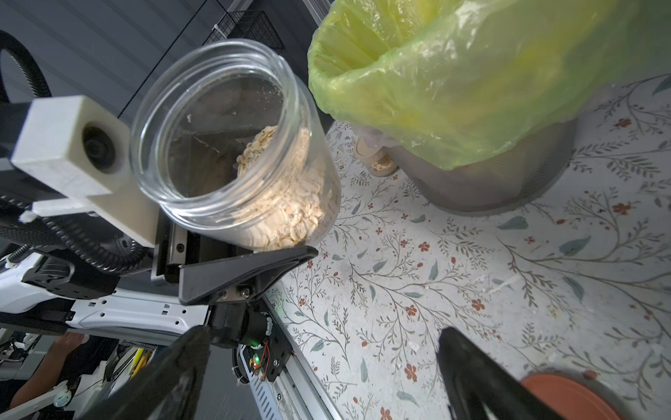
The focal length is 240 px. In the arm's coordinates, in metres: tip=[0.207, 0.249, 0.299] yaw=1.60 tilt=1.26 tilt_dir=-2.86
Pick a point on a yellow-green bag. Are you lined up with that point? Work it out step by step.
Yellow-green bag: pixel (457, 75)
Going straight down, the gripper lands at: (482, 396)
Offset right in the picture ≈ 0.093 m (measured parallel to the ground, though from here the point appears left of the landing spot)
Offset up in the picture ≈ 0.144 m
Picture right, in the arm's axes = (cos(yaw), sin(yaw)) = (cos(1.60), sin(1.60)) = (-0.029, 1.000)
Picture up, in the arm's axes = (-sin(yaw), cos(yaw)) = (-1.000, -0.029)
Move = offset right × picture right + offset up × picture up = 0.093 × (-0.029, 1.000) + 0.144 × (-1.000, -0.029) = (-0.147, 0.089) m
Goal = tip + move = (0.207, 0.249) + (-0.147, 0.089) = (0.060, 0.338) m
Distance to move = √((-0.147)² + 0.089²) = 0.172 m
Lined up (within 0.02 m)? 0.172 ≥ 0.02, so no
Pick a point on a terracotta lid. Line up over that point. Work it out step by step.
Terracotta lid: pixel (567, 396)
Going straight down, the gripper lands at: (482, 396)
Offset right in the picture ≈ 0.074 m
Offset up in the picture ≈ -0.003 m
Picture right, in the arm's axes = (cos(yaw), sin(yaw)) = (cos(1.60), sin(1.60)) = (-0.029, 1.000)
Picture up, in the arm's axes = (-sin(yaw), cos(yaw)) = (-1.000, -0.029)
Move = offset right × picture right + offset up × picture up = 0.074 × (-0.029, 1.000) + (-0.003) × (-1.000, -0.029) = (0.001, 0.074) m
Goal = tip + move = (0.207, 0.249) + (0.001, 0.074) = (0.208, 0.323) m
Distance to move = √(0.001² + 0.074²) = 0.074 m
Lined up to begin with (within 0.02 m)? 0.074 ≥ 0.02, so no
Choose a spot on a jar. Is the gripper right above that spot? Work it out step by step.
Jar: pixel (231, 89)
Going straight down, the gripper lands at: (482, 396)
Offset right in the picture ≈ -0.009 m
Offset up in the picture ≈ 0.097 m
Picture right, in the arm's axes = (cos(yaw), sin(yaw)) = (cos(1.60), sin(1.60)) = (-0.029, 1.000)
Picture up, in the arm's axes = (-sin(yaw), cos(yaw)) = (-1.000, -0.029)
Move = offset right × picture right + offset up × picture up = -0.009 × (-0.029, 1.000) + 0.097 × (-1.000, -0.029) = (-0.097, -0.012) m
Goal = tip + move = (0.207, 0.249) + (-0.097, -0.012) = (0.110, 0.237) m
Distance to move = √((-0.097)² + (-0.012)²) = 0.098 m
Lined up (within 0.02 m)? 0.098 ≥ 0.02, so no
